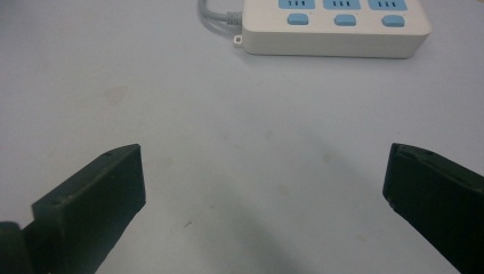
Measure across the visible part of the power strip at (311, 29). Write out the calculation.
Actual size ≈ 16.4 cm
Opposite edges: (242, 29), (430, 29)
Size in the image = 430 - 242 = 188 px
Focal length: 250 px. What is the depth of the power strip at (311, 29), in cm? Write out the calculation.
Depth = focal length · actual size / size in the image = 250 · 16.4 / 188 = 21.8 cm
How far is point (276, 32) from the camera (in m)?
0.217
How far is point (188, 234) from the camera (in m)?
0.164
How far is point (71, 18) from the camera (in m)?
0.279
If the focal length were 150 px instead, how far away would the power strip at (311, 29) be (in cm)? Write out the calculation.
Depth = focal length · actual size / size in the image = 150 · 16.4 / 188 = 13.1 cm
